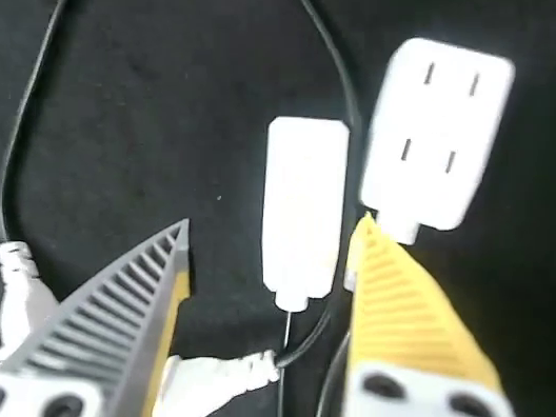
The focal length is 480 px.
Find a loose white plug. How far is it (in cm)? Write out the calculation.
Location: (303, 192)
Edge pixels: (263, 214), (341, 219)
Span in the image = sqrt((341 - 263)**2 + (219 - 214)**2) = 78 px
True span ~ 2.2 cm
Depth = focal length * true span / span in the image = 480 * 2.2 / 78 = 13.5 cm
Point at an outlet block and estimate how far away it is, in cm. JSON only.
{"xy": [435, 176], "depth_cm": 13.1}
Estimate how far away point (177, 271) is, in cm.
11.1
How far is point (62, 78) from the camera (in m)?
0.169
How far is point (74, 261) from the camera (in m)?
0.168
